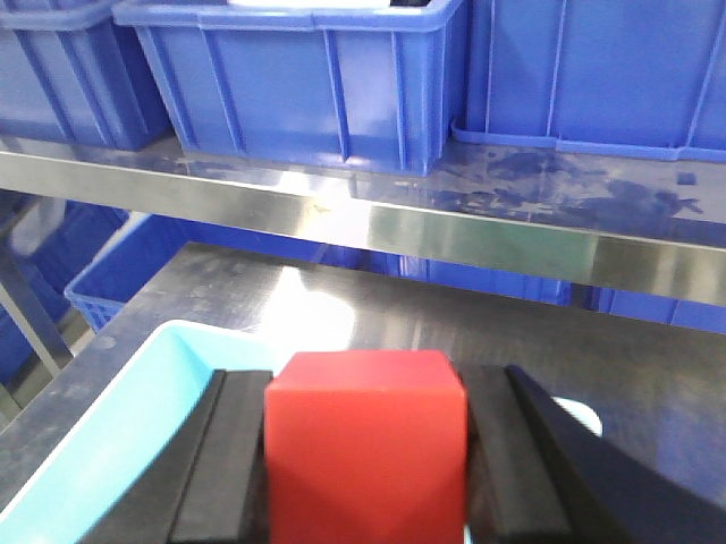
Query: Which has the larger distance to the camera, the turquoise bin at 103,431 or the steel shelf at 454,232?
Result: The steel shelf.
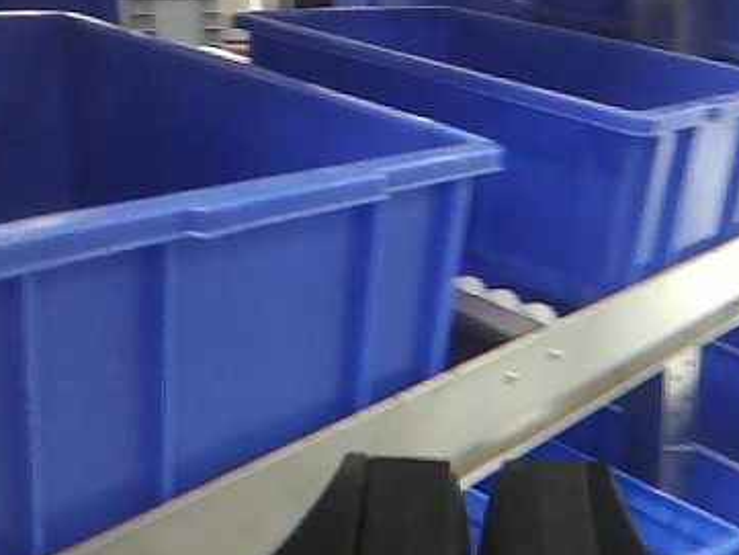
Query: Which has the larger distance to the camera, the big bin at 121,248 or point 248,404?
Result: Point 248,404.
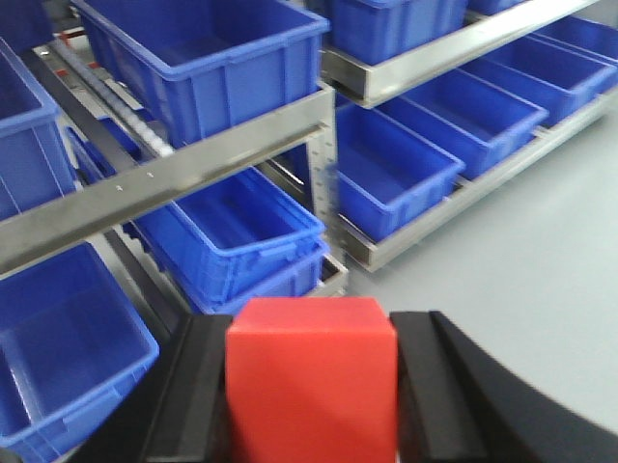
Query: Which has the larger distance to the camera, the steel rail at 175,177 or point 128,308?
Result: Point 128,308.
